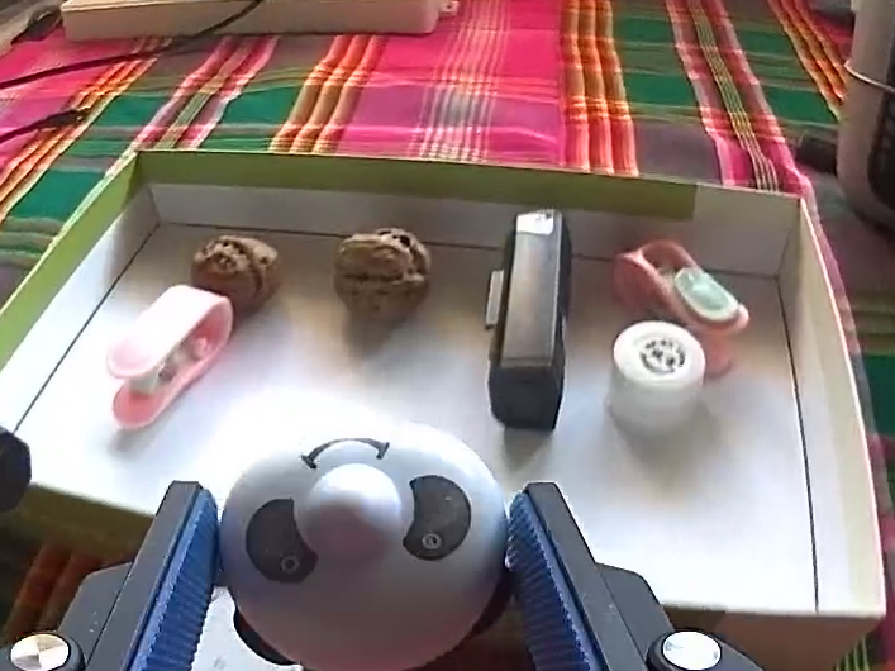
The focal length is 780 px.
Q: Depth check: which is nearer the camera, the box at (743, 517) or the pink clip at (174, 339)?
(1) the pink clip
(2) the box
A: 2
Q: Determine the length of the pink clip at (174, 339). Measure in inches.
A: 2 inches
Q: Checking: how far is the box at (743, 517) from the white panda-faced ball at (357, 551)?
(1) 11 inches
(2) 5 inches
(3) 3 inches
(4) 7 inches
A: 2
Q: Estimate how far from the lens the white panda-faced ball is.
(1) 2 inches
(2) 9 inches
(3) 21 inches
(4) 4 inches
A: 4
